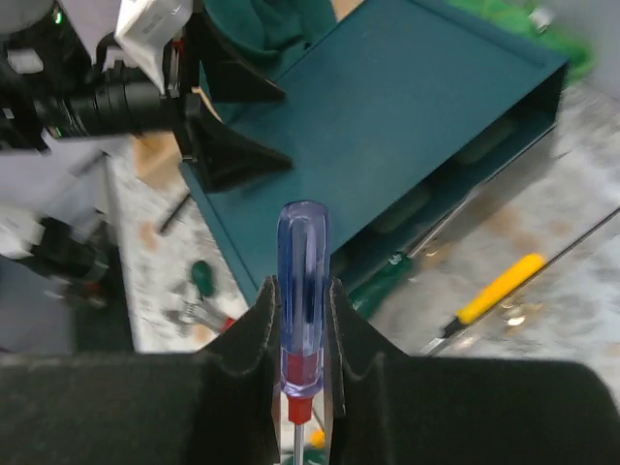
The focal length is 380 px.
Question: Which would the camera see as farther away: the spot at pixel (426,89) or the spot at pixel (80,27)? Tell me briefly.
Answer: Looks like the spot at pixel (80,27).

Question: Which of the spot at pixel (63,203) and the spot at pixel (236,106) is the camera farther from? Answer in a sentence.
Answer: That's the spot at pixel (63,203).

Question: Let me know the depth of the spot at pixel (578,243). Give it in centimetres. Tell me briefly.
Answer: Estimated at 37.3 cm.

Question: I need to know: is the spot at pixel (43,40) over 48 cm from the camera?
Answer: no

